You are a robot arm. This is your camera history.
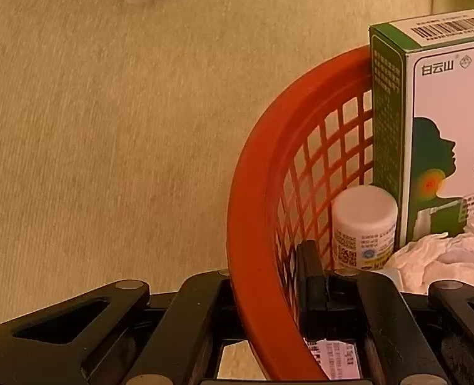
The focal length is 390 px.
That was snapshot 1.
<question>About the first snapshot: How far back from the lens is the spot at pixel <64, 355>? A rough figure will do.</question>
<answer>about 64 mm</answer>
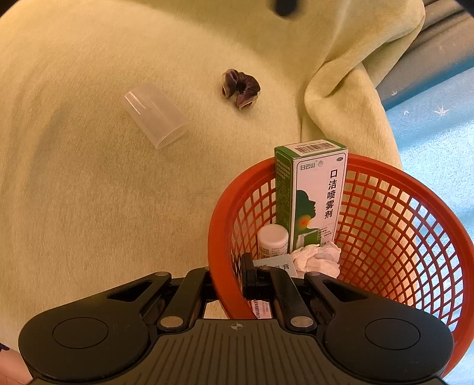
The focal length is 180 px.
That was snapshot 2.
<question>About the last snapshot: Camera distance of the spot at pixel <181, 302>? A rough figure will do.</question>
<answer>about 64 mm</answer>
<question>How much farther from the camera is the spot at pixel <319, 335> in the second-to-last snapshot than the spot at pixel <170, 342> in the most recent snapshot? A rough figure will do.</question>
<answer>49 mm</answer>
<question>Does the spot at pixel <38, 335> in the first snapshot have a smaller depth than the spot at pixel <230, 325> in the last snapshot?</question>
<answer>no</answer>
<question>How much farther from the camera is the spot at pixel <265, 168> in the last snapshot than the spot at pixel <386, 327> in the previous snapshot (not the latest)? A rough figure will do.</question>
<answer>89 mm</answer>
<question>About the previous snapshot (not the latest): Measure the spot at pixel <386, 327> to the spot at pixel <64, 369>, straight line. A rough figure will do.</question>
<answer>about 62 mm</answer>
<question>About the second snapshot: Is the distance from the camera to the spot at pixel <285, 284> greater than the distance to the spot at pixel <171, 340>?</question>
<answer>yes</answer>
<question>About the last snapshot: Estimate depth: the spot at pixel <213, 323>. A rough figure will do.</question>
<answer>about 54 mm</answer>
